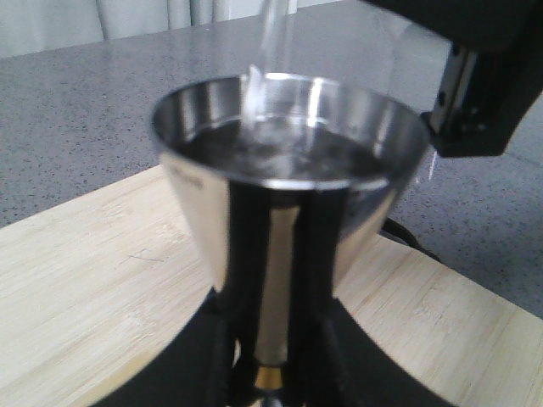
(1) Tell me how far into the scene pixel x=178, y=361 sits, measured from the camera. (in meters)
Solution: 0.072
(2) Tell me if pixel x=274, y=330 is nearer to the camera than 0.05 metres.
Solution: no
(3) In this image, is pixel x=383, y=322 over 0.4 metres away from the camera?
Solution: no
